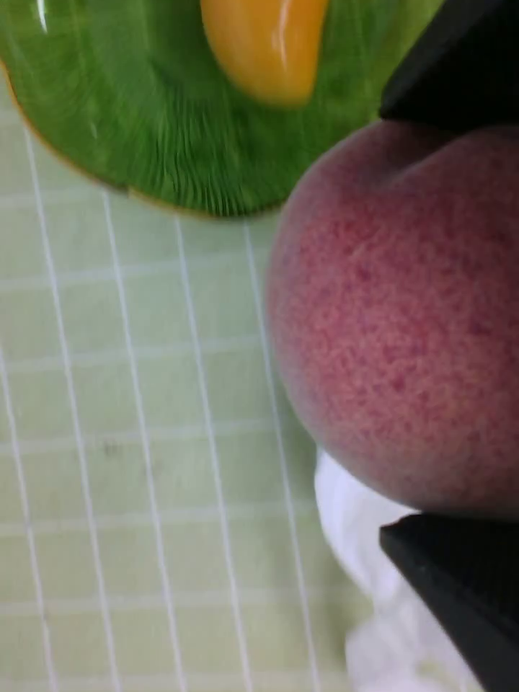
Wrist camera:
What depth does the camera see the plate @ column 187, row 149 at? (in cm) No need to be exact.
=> 36 cm.
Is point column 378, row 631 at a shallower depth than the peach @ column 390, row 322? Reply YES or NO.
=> NO.
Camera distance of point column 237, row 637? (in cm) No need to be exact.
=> 38 cm.
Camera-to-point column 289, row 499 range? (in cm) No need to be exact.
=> 37 cm.
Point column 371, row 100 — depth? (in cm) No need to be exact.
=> 34 cm.
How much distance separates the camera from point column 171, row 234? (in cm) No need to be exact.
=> 37 cm.
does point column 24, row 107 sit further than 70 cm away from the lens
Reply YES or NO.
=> NO.
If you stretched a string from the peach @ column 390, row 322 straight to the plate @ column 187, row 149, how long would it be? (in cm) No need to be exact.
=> 29 cm.
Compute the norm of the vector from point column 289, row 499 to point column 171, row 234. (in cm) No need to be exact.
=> 16 cm.
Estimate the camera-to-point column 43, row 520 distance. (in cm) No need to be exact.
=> 39 cm.
